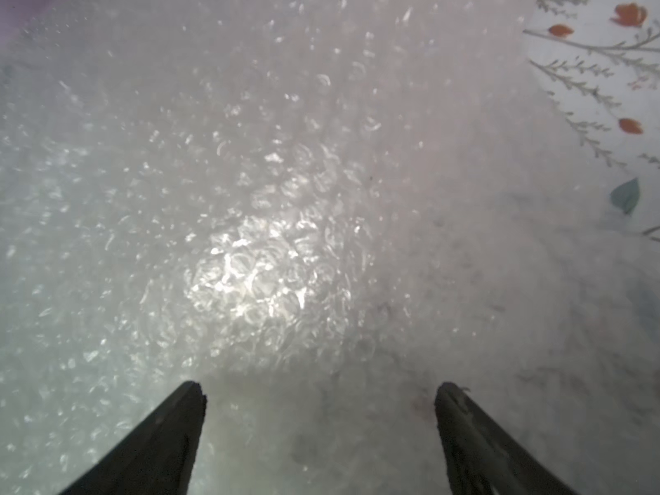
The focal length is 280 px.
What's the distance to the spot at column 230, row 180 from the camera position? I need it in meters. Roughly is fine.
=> Roughly 0.16 m
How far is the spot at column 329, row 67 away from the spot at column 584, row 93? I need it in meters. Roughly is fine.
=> Roughly 0.14 m
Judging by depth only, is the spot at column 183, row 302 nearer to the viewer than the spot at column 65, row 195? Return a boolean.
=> True
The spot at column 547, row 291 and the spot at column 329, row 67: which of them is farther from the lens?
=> The spot at column 329, row 67
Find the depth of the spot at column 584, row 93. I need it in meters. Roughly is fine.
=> Roughly 0.14 m
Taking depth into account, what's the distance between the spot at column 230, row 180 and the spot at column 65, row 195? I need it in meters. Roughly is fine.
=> Roughly 0.12 m
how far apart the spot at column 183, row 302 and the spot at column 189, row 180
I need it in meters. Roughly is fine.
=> Roughly 0.07 m
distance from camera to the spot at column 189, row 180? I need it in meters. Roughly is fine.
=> Roughly 0.16 m
